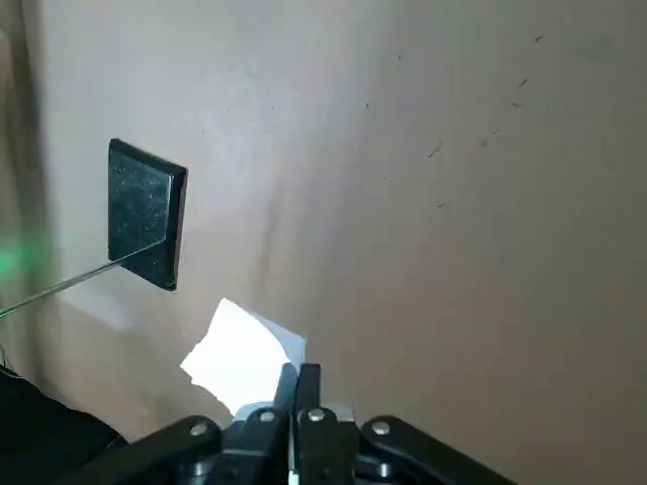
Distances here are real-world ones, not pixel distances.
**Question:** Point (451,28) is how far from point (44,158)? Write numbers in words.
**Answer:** six hundred fifty-four millimetres

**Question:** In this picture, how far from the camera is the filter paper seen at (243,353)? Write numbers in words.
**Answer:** one hundred seventy-five millimetres

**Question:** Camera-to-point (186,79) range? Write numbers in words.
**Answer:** four hundred ninety-one millimetres

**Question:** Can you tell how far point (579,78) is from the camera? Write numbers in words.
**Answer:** three hundred thirty-seven millimetres

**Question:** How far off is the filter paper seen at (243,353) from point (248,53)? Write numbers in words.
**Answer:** three hundred eighty-six millimetres

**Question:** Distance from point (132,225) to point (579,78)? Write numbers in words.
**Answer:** five hundred eighty-seven millimetres

